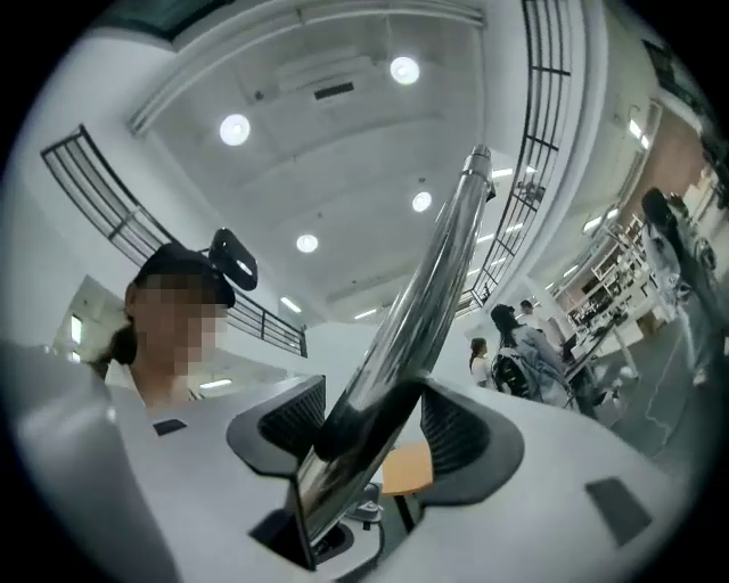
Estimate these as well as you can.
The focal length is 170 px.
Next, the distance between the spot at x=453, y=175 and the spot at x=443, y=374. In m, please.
5.47 meters
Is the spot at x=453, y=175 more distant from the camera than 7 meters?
no
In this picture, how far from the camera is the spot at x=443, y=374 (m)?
3.75 meters
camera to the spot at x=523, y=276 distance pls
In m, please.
3.29 meters
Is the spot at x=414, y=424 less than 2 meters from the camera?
no
